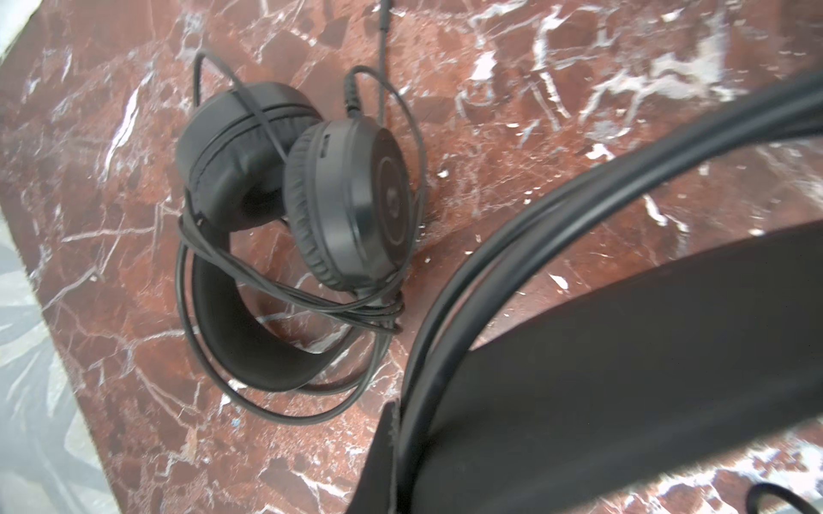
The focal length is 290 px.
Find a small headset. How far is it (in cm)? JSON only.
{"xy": [270, 163], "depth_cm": 16.8}
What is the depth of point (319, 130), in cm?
15.6
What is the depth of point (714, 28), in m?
0.183
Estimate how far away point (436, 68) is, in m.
0.226
